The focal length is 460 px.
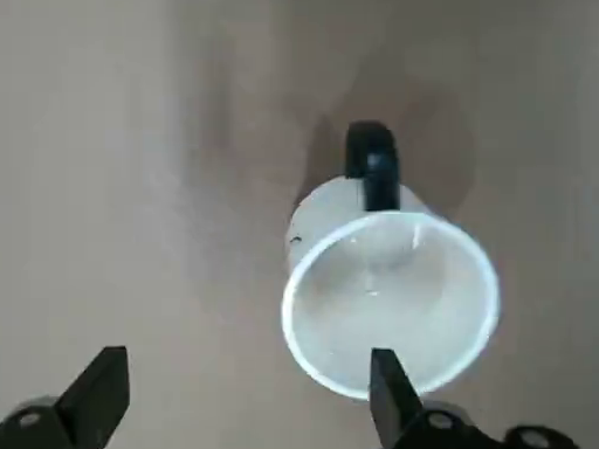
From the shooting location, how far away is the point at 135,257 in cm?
27.8

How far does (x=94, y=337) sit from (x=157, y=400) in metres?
0.064

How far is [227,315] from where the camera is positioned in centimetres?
29.6

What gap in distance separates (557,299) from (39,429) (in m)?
0.309

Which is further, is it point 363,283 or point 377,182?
point 363,283

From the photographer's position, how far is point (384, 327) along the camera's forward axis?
260mm

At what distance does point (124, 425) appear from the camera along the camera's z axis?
0.322 meters

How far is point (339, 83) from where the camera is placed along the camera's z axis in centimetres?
24.8

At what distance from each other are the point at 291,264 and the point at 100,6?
0.167m

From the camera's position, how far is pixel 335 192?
239 mm

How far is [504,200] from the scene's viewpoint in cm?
27.9

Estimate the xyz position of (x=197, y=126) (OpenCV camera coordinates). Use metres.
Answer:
(-0.058, -0.055, 0.252)

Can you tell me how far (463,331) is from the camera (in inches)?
8.74

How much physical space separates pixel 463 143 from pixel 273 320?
16.1cm

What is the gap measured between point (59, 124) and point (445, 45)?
0.217 meters

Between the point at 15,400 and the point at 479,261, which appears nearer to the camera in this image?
the point at 479,261

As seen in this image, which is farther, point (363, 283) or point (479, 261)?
point (363, 283)

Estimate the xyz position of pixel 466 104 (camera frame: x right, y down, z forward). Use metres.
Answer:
(0.093, -0.067, 0.257)

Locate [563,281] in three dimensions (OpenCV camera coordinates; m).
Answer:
(0.170, 0.037, 0.302)

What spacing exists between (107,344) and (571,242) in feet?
1.006

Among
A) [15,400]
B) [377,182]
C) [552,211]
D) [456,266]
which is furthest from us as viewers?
[15,400]

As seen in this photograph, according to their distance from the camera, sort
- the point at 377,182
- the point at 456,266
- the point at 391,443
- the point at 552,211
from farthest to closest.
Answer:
the point at 552,211
the point at 456,266
the point at 377,182
the point at 391,443

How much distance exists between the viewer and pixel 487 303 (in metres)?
0.208
